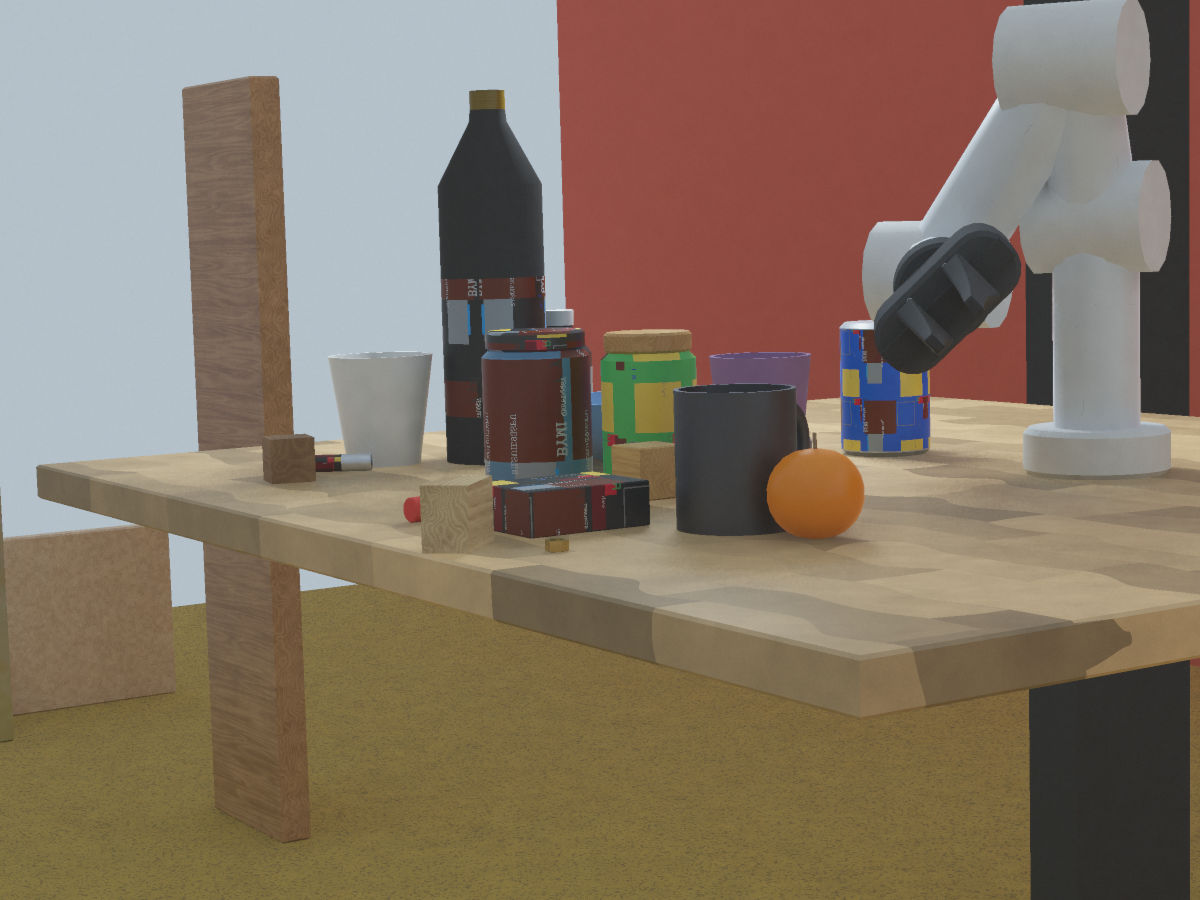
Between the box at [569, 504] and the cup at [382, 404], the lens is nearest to the box.
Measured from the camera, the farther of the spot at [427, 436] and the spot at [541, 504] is the spot at [427, 436].
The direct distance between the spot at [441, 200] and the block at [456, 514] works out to 2 ft.
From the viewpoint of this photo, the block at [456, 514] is 4 ft away.
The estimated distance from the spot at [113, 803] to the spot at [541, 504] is 10 ft.
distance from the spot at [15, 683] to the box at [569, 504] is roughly 12 ft
